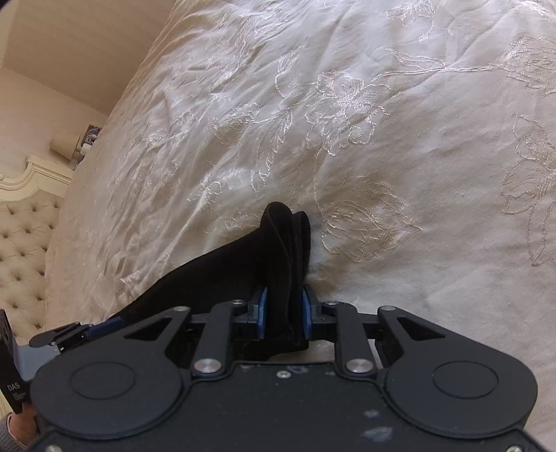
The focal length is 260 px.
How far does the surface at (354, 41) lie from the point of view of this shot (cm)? roughly 18.9 cm
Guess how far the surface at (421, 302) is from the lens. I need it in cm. roughly 11.2 cm
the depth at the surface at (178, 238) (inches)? roughly 10.8 in
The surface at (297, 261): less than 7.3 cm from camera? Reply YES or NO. NO
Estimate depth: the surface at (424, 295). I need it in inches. roughly 4.4 in
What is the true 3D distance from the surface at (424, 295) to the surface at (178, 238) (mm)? roughly 251 mm
